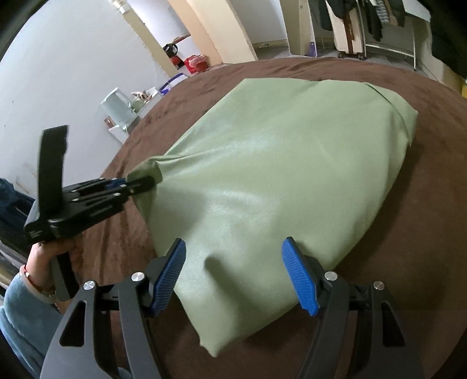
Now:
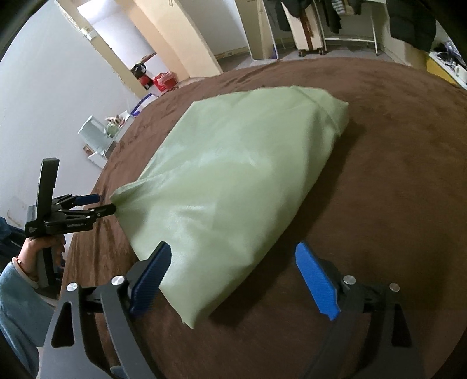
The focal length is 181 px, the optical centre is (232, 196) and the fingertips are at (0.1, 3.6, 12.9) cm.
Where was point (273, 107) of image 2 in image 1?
[344, 100]
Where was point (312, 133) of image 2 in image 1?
[389, 136]
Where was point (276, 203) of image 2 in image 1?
[355, 208]
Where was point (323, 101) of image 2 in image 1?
[397, 104]
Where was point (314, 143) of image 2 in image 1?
[391, 146]
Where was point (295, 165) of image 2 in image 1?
[376, 166]
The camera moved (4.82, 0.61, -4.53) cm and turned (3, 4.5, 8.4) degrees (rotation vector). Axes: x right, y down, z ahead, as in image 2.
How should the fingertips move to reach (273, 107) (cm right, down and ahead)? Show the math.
Match in image 1: (344, 100)
Lens distortion: too large to triangulate
Depth by eye: about 21.7 cm
Right of the camera: about 5.4 cm
Down from the camera: about -11.9 cm
From the fingertips = (right, down, depth) - fingertips = (5.4, -11.9, 21.7) - (0.1, 3.6, 12.9) = (5.3, -15.5, 8.8) cm
Between the fingers? no
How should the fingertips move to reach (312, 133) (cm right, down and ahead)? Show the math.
Match in image 1: (389, 136)
Lens distortion: too large to triangulate
Depth by eye: about 18.5 cm
Right of the camera: about 9.1 cm
Down from the camera: about -7.2 cm
From the fingertips = (right, down, depth) - fingertips = (9.1, -7.2, 18.5) - (0.1, 3.6, 12.9) = (9.0, -10.8, 5.6) cm
Between the fingers? no
